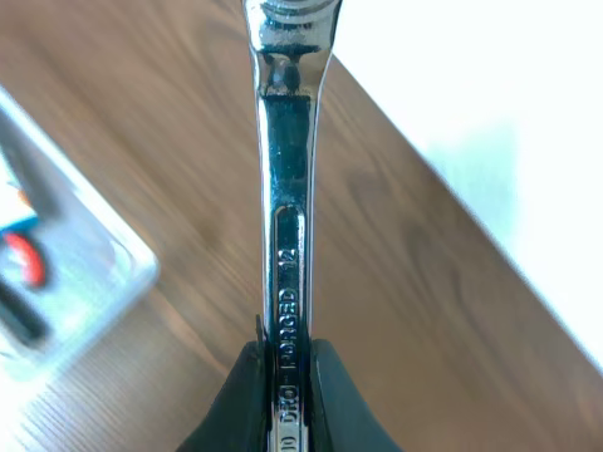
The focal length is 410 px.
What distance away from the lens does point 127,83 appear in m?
0.419

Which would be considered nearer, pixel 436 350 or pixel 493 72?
pixel 493 72

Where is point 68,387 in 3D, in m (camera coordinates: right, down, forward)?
(-0.219, 0.152, 0.372)

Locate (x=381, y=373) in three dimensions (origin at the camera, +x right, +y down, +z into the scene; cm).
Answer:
(9.0, 16.7, 46.5)

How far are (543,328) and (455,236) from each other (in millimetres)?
171

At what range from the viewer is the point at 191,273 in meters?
0.417

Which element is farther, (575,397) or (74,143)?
(575,397)

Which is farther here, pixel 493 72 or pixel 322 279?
pixel 322 279

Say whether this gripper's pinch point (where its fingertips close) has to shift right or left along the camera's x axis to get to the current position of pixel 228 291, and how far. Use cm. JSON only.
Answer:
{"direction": "left", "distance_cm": 7.3}

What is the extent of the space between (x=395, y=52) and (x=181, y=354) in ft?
1.217

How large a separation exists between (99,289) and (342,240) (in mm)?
260

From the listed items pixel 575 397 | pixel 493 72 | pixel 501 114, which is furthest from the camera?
pixel 575 397

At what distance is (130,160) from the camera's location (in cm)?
41.1

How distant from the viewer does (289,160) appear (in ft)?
0.256

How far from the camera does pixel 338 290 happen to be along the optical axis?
461mm

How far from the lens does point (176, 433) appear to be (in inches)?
15.55

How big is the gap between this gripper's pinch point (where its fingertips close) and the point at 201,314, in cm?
34.0

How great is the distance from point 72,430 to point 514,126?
0.493 m

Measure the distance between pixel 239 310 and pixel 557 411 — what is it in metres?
0.428

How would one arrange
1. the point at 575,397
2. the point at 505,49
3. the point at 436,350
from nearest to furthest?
the point at 505,49, the point at 436,350, the point at 575,397

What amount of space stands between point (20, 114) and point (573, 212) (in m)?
0.544

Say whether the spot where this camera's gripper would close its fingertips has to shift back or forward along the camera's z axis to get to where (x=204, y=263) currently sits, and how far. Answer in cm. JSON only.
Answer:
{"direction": "forward", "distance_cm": 32.7}

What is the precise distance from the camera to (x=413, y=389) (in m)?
0.475

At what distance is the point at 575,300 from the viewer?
1.597 ft

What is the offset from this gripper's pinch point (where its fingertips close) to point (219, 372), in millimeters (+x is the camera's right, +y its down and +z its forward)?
(-80, 115, 319)

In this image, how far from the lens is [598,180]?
35.3cm

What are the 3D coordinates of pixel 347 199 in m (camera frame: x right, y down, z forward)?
(0.053, -0.031, 0.477)
